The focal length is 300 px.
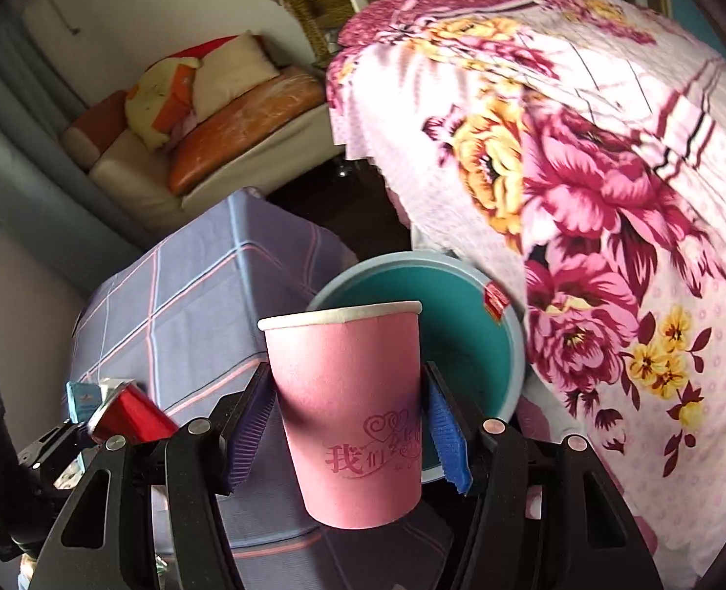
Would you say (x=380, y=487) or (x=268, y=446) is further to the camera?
(x=268, y=446)

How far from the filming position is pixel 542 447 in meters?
0.07

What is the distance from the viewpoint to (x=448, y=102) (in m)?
0.24

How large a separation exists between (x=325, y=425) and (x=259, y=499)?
6.78 inches

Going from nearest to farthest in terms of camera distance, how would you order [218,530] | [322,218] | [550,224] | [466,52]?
[218,530] < [550,224] < [466,52] < [322,218]

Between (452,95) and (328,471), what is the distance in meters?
0.32

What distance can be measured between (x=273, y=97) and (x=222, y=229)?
2.552ft

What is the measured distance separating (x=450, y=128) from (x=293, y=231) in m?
0.31

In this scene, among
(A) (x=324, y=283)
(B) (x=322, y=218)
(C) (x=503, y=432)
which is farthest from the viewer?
(B) (x=322, y=218)

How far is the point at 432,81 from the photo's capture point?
0.908 feet

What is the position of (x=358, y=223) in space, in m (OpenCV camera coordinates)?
(-0.016, -0.259, 1.071)

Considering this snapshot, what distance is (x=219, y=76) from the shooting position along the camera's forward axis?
3.125 ft

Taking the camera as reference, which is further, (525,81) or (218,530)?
(525,81)

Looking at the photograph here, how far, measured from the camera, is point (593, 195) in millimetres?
146

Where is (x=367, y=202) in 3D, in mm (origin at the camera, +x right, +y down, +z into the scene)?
(18, -352, 1103)

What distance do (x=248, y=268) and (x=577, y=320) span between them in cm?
32.1

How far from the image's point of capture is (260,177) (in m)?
0.95

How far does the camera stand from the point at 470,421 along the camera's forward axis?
84mm

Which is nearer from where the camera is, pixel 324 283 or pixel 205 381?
pixel 205 381

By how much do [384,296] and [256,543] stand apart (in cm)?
30.0

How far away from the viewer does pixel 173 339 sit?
0.31 m

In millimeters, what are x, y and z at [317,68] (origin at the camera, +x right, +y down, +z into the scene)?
(-207, -1120, 1167)

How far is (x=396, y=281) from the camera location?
0.35 m
